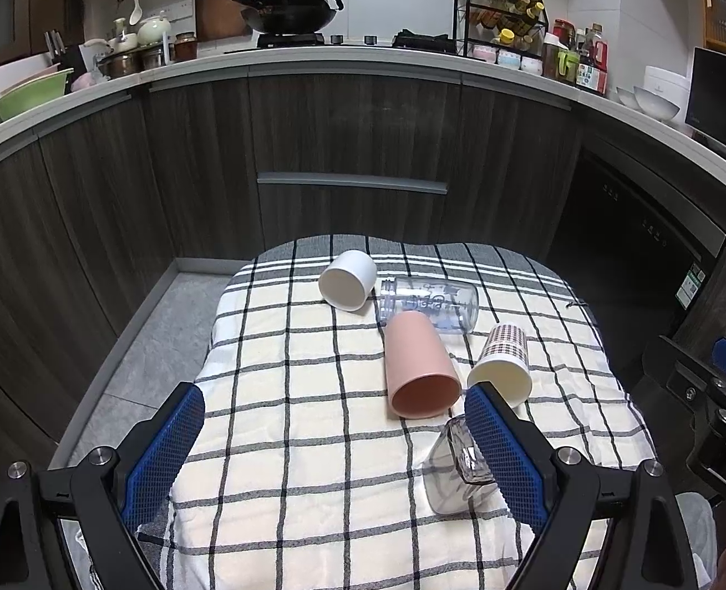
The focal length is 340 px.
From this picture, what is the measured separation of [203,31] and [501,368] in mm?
1686

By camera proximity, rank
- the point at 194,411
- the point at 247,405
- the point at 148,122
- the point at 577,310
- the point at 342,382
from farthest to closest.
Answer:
1. the point at 148,122
2. the point at 577,310
3. the point at 342,382
4. the point at 247,405
5. the point at 194,411

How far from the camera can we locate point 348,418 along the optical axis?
345 mm

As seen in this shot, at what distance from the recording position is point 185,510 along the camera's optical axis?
0.788ft

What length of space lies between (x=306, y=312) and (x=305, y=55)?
715mm

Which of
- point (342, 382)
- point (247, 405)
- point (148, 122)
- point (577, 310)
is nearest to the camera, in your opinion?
point (247, 405)

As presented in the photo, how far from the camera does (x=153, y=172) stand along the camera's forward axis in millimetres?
967

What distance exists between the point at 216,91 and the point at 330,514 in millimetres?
1049

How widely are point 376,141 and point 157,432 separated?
97.9cm

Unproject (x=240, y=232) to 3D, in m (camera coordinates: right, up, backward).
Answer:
(-0.430, 0.220, -1.134)

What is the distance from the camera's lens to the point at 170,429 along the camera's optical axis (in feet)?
0.257

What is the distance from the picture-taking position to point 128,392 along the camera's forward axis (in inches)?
32.94

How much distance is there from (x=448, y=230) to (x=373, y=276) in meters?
0.711

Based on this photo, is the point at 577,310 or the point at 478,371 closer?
the point at 478,371

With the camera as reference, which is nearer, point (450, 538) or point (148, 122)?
point (450, 538)

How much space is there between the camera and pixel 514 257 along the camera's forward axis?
0.609 meters

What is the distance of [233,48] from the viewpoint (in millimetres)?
1138

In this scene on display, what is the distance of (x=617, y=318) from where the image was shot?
0.695m

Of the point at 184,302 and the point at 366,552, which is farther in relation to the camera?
the point at 184,302

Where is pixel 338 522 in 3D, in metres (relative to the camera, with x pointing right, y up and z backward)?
(-0.018, -0.203, -0.256)

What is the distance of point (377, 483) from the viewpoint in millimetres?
289

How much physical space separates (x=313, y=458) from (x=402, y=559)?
134 mm

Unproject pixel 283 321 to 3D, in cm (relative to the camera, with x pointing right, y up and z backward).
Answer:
(-10.6, -3.6, -44.7)
